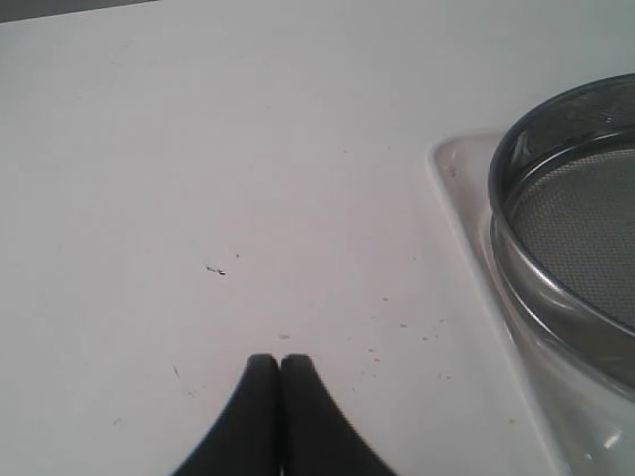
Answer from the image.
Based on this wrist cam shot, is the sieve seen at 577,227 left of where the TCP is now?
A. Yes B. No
B. No
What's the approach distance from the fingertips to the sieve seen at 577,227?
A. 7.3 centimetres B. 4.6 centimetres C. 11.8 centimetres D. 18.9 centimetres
D. 18.9 centimetres
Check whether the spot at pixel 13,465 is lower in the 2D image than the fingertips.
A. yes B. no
A. yes
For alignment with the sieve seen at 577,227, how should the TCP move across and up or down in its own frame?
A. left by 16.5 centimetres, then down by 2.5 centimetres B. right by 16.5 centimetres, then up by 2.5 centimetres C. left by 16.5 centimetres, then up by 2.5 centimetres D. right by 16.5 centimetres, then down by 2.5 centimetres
D. right by 16.5 centimetres, then down by 2.5 centimetres
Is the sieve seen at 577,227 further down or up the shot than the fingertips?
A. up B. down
A. up
